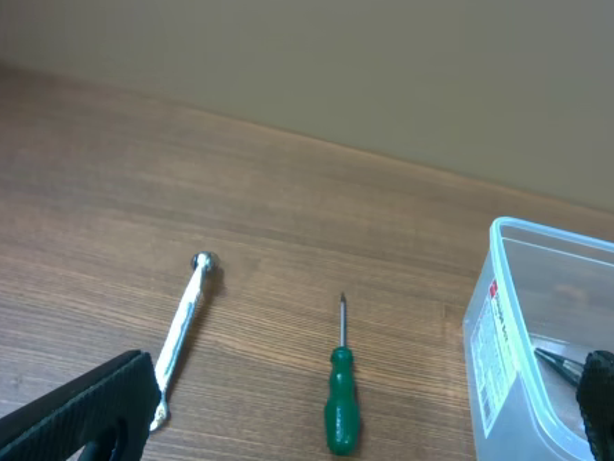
If the silver wrench at (203, 262) and the thin metal shaft at (341, 315) were accidentally swapped, on which side of the thin metal shaft at (341, 315) would the silver wrench at (203, 262) then be, right or left? -> right
Going by the picture, should the silver wrench at (203, 262) be shifted right or left to make it less off-centre? -> right
